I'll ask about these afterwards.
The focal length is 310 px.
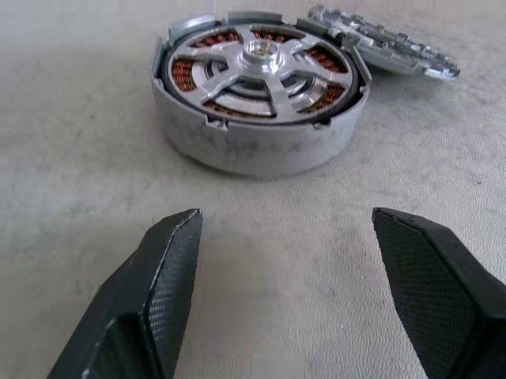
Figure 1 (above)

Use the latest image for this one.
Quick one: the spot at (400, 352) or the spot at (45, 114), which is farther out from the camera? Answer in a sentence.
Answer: The spot at (45, 114) sits farther back.
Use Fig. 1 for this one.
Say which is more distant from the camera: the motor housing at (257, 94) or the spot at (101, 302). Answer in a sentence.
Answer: The motor housing at (257, 94) is further.
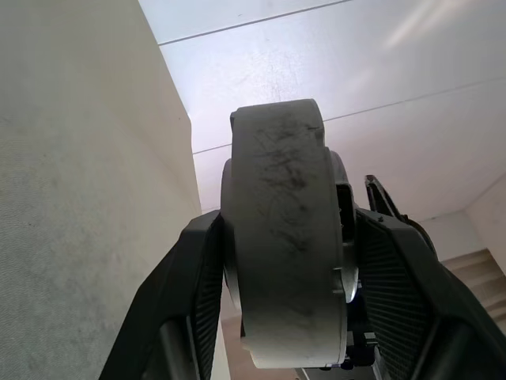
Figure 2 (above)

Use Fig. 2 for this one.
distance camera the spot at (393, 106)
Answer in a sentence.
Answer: I'd say 938 mm.
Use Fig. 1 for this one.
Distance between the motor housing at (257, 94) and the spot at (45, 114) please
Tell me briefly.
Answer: Roughly 92 mm in a straight line.
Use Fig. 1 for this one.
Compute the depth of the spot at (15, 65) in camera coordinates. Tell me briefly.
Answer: 154 mm.
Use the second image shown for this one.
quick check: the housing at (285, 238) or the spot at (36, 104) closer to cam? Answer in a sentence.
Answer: The housing at (285, 238) is closest.
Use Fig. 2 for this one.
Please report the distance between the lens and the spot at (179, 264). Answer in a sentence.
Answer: I'd say 73 mm.
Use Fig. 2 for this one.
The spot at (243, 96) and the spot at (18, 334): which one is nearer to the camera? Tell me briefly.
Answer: The spot at (18, 334), by the look of it.
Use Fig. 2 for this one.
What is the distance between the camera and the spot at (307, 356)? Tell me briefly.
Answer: About 93 mm.
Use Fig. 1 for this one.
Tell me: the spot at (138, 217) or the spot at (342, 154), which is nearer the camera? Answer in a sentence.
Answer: That would be the spot at (138, 217).
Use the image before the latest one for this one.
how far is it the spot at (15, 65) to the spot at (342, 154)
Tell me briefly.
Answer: Approximately 166 mm.
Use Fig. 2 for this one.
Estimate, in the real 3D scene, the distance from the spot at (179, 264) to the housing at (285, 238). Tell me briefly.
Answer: Roughly 29 mm.
